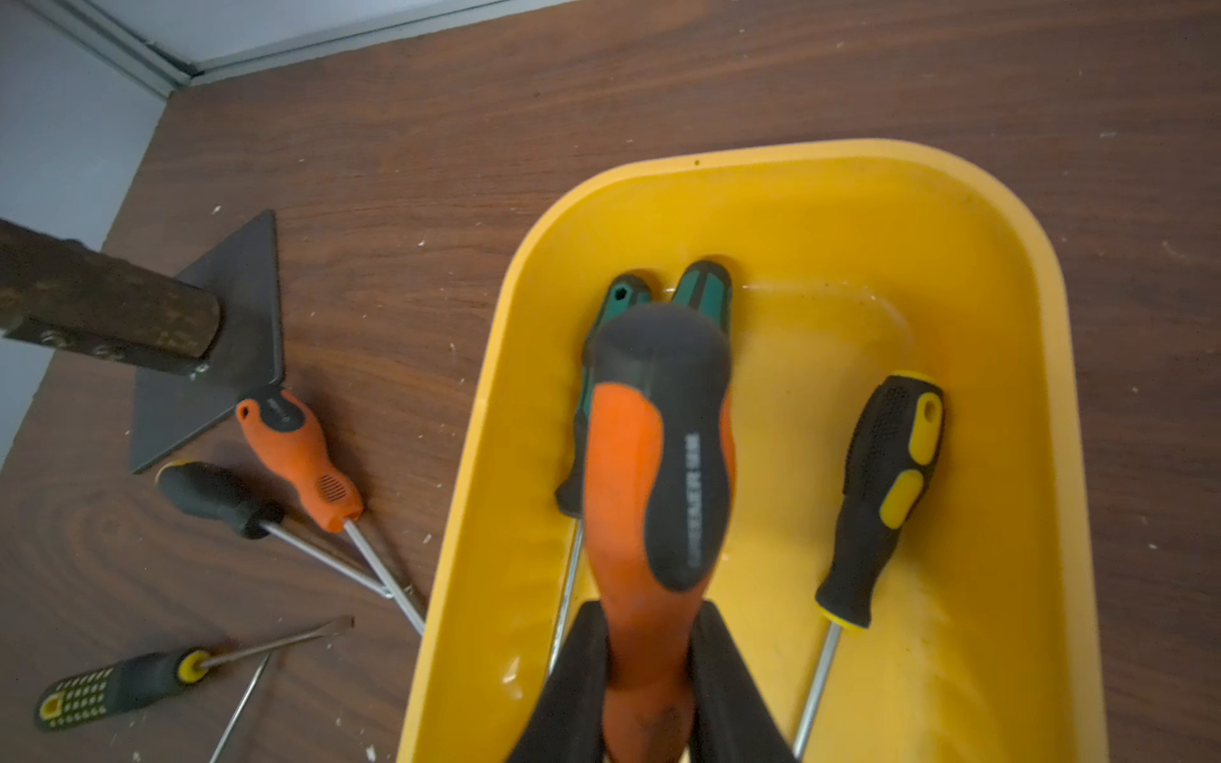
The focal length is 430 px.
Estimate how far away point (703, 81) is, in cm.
24.6
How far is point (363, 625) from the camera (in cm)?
22.0
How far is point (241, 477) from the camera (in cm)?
27.4
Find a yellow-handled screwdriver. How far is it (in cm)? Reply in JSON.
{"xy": [896, 438], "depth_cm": 14.3}
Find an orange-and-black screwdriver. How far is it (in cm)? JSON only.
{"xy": [659, 446], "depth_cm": 6.4}
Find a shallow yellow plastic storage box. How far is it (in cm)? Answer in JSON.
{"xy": [892, 261], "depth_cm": 15.8}
